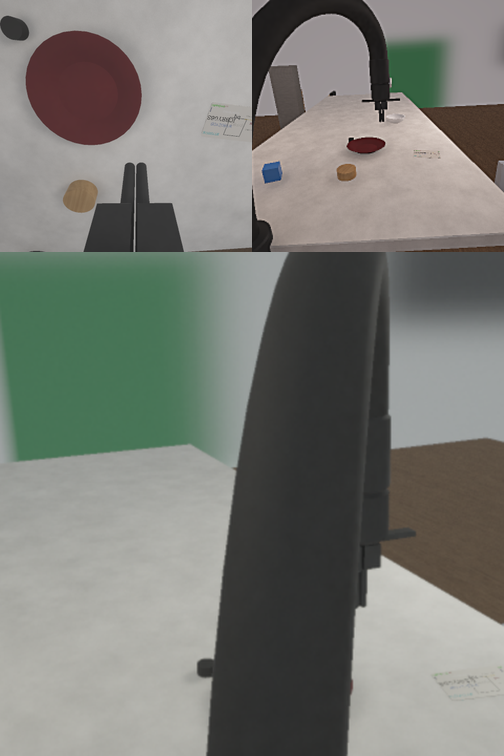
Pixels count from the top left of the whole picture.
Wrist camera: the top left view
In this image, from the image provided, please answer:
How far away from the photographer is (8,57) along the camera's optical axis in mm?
206

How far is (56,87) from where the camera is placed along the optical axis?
0.212 m

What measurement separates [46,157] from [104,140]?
10.9cm

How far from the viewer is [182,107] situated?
21.8cm

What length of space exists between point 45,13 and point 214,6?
186mm

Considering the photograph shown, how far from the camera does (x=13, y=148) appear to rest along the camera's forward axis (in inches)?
10.28

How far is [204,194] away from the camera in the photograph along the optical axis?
0.928 feet

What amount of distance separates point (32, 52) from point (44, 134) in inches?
4.44

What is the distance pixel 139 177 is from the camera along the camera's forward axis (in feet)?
0.351

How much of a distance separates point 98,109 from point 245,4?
0.685 feet

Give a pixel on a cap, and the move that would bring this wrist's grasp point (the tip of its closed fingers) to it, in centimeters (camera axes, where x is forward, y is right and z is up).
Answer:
[14,28], offset (5.5, -12.7, 13.9)

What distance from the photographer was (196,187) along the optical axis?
0.277 meters

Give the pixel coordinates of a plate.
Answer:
(83,87)

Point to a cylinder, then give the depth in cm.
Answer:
(80, 196), 26.6 cm

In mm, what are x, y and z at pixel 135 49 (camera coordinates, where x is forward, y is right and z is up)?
(192, 12, 92)

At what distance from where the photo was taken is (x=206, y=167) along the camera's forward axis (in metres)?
0.258

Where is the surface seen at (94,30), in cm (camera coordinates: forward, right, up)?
(18.7, -3.5, 11.0)
